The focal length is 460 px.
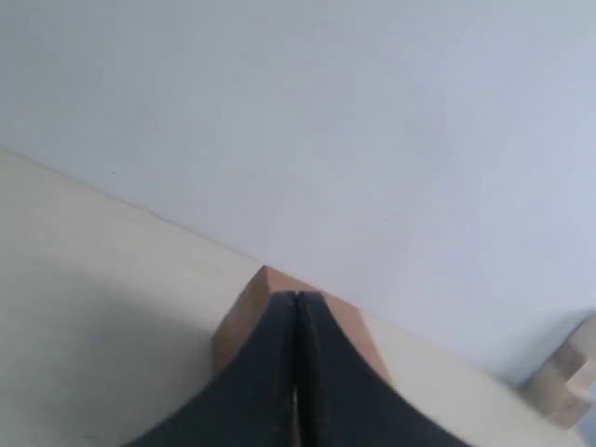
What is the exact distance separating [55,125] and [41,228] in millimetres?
169

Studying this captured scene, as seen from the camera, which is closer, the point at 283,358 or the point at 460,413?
the point at 283,358

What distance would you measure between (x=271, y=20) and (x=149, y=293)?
363mm

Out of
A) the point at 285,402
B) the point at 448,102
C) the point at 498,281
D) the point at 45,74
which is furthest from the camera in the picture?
the point at 498,281

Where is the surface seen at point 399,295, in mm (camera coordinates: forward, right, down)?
(822, 185, 166)

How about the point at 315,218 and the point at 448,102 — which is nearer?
the point at 448,102

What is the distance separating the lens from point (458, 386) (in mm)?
816

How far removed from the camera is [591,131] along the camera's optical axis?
71.6 cm

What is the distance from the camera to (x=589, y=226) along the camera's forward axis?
0.81 meters

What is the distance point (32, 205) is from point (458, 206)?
1.992 ft

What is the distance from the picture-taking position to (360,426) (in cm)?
6.3

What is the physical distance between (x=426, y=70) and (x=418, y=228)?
25.8 cm

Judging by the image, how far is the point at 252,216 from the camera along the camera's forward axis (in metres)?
0.71

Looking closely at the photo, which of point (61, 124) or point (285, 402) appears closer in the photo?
point (285, 402)

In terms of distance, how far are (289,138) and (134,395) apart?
1.282ft

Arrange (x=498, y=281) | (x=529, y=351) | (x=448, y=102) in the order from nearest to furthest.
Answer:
(x=448, y=102), (x=498, y=281), (x=529, y=351)

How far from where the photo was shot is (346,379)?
0.08 m

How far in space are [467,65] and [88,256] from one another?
0.54 m

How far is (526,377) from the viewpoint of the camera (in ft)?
3.17

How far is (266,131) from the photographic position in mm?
648

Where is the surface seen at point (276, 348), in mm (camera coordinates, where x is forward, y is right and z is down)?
(86, -4, 27)

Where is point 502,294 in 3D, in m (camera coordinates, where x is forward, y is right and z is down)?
(0.851, 0.379, 0.169)

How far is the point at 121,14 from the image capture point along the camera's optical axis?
0.56m
